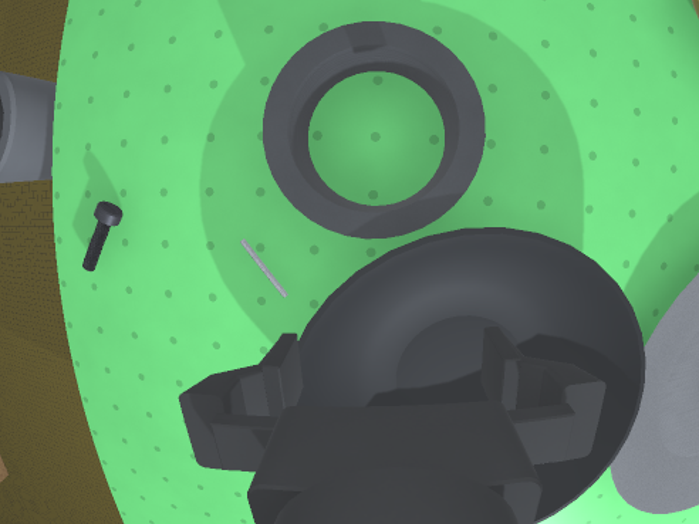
As seen in the photo, which lies farther from the camera: the spot at [297, 166] or the bowl at [442, 321]?
Answer: The bowl at [442, 321]
Report the depth value at the spot at [654, 483].
Answer: 23.5 centimetres
Report the depth value at the plate at [681, 382].
Answer: 22.6 centimetres
